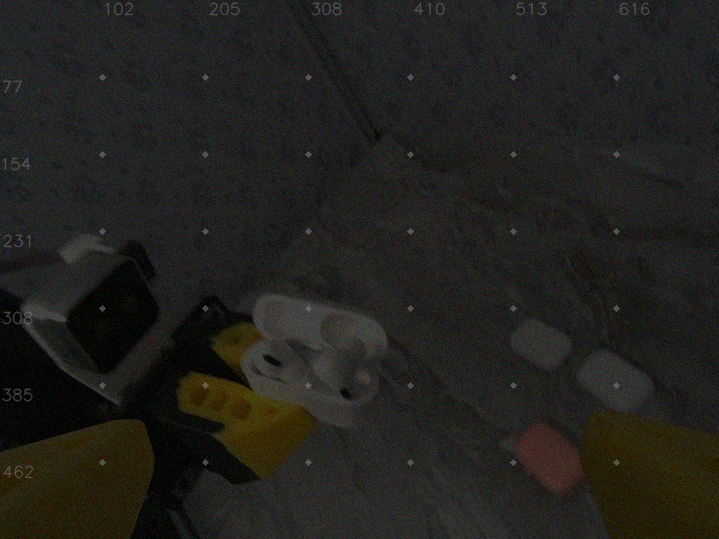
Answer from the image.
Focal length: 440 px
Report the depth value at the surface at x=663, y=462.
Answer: 0.070 m
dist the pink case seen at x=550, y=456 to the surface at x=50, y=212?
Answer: 0.692 m
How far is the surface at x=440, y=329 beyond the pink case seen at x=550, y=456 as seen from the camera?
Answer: 0.160 m
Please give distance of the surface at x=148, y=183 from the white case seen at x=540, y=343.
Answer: 0.611 m
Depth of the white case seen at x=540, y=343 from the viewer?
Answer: 0.451 m
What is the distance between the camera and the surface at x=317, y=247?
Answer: 0.769 m
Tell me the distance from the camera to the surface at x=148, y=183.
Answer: 0.688 m
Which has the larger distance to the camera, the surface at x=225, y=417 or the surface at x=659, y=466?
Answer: The surface at x=225, y=417
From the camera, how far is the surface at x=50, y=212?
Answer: 0.613 m
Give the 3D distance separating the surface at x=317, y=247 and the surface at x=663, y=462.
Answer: 0.714 m
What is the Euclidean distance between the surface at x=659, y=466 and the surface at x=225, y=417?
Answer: 0.161 m
